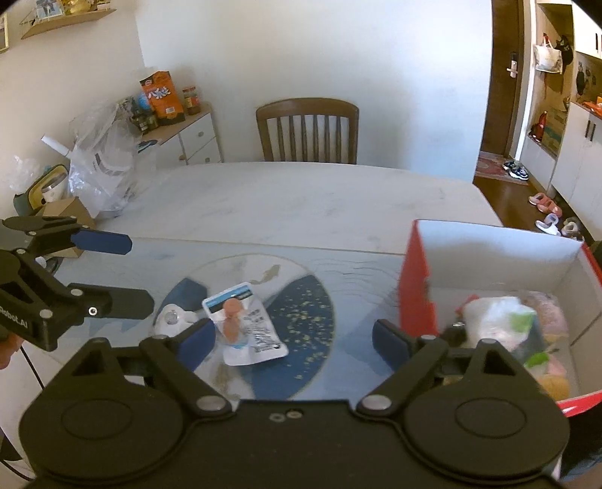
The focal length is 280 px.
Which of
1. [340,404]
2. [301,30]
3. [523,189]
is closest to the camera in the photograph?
[340,404]

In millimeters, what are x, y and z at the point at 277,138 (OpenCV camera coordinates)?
(-81, -548, 1217)

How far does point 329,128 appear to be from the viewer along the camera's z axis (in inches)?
45.17

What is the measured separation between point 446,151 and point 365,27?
2.177 feet

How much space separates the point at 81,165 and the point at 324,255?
0.559 m

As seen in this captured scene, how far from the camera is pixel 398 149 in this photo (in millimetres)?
1155

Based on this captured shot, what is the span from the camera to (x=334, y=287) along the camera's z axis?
14.47 inches

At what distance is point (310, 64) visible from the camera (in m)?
0.969

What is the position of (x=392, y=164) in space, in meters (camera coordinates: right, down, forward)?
(0.459, -0.437, 1.215)

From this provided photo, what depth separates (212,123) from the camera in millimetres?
1241

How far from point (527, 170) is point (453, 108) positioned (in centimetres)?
191.7

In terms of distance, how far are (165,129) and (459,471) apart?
1296 millimetres

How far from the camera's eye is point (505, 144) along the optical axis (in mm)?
2191

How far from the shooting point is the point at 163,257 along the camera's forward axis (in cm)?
44.5

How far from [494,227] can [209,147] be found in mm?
1251

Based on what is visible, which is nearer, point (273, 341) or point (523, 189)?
point (273, 341)

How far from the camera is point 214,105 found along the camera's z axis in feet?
3.845

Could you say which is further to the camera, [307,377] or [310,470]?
[307,377]

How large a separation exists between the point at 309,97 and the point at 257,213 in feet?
2.790

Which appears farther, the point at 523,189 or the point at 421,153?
the point at 523,189

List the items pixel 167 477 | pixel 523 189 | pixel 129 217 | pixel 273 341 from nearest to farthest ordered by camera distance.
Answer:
pixel 167 477 → pixel 273 341 → pixel 129 217 → pixel 523 189

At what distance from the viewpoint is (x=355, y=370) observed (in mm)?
280

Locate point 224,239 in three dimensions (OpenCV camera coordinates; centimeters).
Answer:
(-11.7, -2.9, 46.1)
